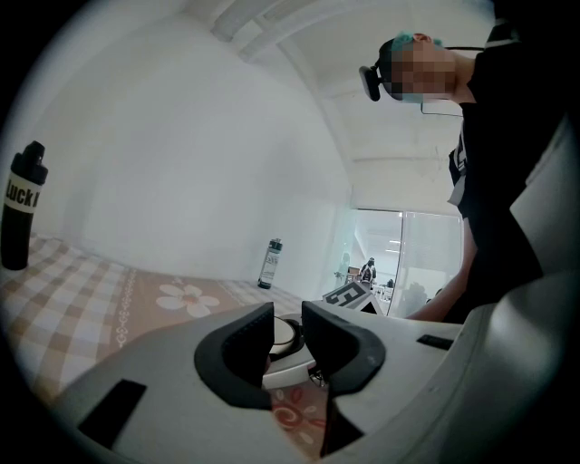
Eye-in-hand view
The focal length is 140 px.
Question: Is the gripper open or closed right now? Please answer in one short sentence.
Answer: The gripper is at least partly open, with a gap between its two black fingers.

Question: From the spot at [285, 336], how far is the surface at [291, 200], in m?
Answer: Approx. 0.828 m.

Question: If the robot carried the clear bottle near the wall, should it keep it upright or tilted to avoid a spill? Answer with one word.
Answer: Upright

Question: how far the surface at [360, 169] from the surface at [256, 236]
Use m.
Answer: Approx. 2.774 m.

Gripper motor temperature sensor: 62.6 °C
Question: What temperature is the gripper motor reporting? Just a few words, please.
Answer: 62.6 °C

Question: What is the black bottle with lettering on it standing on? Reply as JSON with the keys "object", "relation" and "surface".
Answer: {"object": "black bottle", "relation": "on", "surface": "checkered tablecloth"}

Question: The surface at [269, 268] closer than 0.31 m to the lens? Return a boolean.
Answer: False

